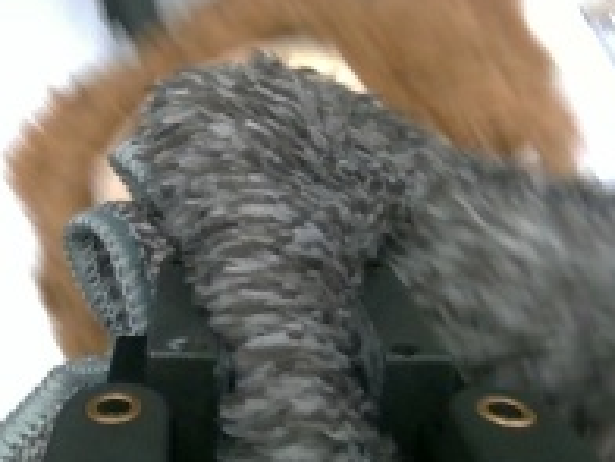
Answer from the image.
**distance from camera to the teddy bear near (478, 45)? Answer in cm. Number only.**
16.9

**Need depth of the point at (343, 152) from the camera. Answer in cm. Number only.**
10.9

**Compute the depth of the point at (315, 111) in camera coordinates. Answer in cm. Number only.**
11.4

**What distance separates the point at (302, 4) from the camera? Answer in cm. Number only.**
17.0

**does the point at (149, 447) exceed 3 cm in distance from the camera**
Yes.

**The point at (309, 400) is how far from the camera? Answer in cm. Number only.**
7.6

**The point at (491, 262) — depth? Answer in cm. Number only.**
10.6

